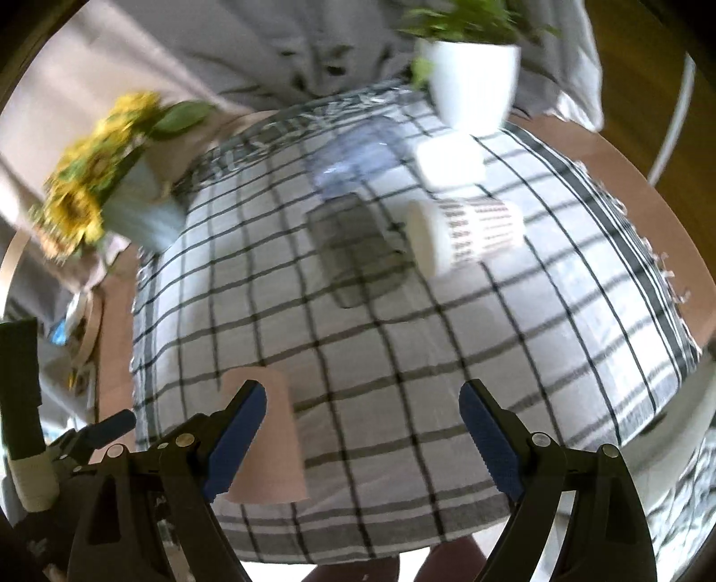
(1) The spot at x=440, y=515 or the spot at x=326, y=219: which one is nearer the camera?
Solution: Closer: the spot at x=440, y=515
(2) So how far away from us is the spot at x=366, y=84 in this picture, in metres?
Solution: It's roughly 0.369 metres from the lens.
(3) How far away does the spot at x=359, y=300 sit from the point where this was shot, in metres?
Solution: 0.255 metres, roughly.
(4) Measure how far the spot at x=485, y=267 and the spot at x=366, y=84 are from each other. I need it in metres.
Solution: It comes to 0.393 metres.
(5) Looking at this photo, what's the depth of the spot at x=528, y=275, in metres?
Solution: Approximately 0.224 metres.
